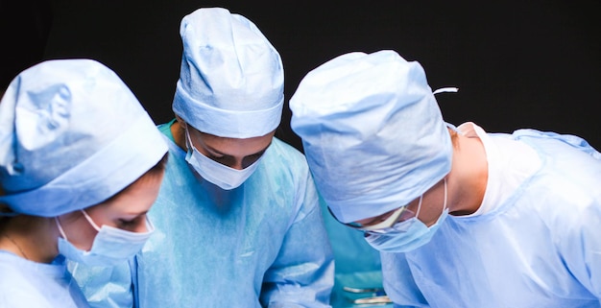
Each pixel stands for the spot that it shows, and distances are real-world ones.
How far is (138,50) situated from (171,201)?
704 mm

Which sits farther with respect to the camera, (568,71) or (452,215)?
(568,71)

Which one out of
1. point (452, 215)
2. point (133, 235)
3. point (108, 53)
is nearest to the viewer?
point (133, 235)

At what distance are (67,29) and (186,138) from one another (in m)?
0.77

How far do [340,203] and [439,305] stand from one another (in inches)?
22.7

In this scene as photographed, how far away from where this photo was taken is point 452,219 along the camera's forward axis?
5.55ft

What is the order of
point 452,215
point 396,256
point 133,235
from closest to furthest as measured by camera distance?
point 133,235
point 452,215
point 396,256

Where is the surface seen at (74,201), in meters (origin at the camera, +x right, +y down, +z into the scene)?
(-0.39, 0.08, 1.29)

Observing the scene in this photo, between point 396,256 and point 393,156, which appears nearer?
point 393,156

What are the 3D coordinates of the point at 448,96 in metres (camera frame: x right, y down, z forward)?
(0.51, -0.20, 2.57)

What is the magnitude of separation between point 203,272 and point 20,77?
883 millimetres

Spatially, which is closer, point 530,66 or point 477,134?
point 477,134

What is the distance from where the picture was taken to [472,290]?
68.4 inches

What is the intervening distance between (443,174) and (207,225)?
0.76 m

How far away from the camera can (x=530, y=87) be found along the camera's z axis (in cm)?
253

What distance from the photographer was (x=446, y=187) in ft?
4.97

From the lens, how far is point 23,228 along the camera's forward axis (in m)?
1.35

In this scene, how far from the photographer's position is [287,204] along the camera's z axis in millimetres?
2086

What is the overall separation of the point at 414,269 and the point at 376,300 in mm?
610

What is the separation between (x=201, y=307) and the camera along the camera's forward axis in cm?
202

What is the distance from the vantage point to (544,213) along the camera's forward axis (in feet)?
4.94

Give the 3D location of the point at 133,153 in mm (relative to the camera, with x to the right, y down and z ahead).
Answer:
(-291, -2, 1310)

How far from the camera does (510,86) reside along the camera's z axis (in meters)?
2.54
